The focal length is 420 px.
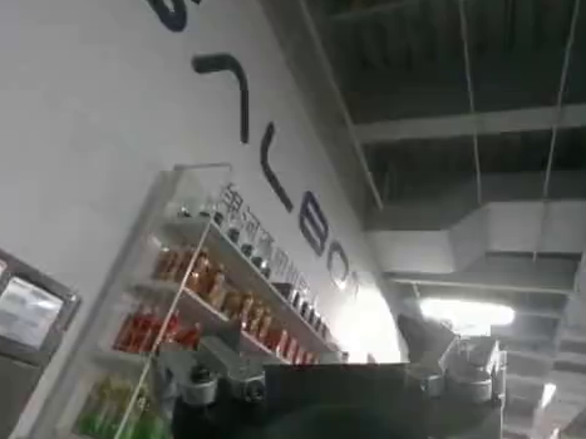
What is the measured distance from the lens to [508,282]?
550.6 cm

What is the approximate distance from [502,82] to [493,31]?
1.409ft

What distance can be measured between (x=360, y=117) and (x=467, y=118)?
994mm

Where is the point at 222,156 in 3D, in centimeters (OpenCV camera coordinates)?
(-42.8, -38.5, 256.9)

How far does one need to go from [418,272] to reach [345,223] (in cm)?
179.5

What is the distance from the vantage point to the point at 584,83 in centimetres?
327.7

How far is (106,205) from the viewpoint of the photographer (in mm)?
1823

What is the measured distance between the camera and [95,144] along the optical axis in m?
1.78

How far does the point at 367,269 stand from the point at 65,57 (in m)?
4.25

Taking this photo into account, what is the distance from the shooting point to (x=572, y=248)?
4797 millimetres

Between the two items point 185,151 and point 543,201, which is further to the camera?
point 543,201

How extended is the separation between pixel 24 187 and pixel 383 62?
353.1 cm

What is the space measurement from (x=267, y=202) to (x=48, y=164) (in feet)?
5.38

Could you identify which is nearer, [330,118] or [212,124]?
[212,124]

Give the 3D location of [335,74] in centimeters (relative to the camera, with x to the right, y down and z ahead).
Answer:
(40.5, -136.4, 394.2)

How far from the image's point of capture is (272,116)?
312.8 cm

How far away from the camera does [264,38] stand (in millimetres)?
3010

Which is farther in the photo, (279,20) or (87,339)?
(279,20)

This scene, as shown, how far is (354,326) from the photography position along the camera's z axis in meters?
4.80

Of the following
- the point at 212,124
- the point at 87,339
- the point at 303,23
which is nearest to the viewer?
the point at 87,339

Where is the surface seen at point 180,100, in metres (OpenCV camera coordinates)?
(-0.599, -0.627, 2.236)

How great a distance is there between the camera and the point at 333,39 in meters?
3.87

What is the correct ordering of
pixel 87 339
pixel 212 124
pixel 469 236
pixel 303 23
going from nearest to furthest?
1. pixel 87 339
2. pixel 212 124
3. pixel 303 23
4. pixel 469 236
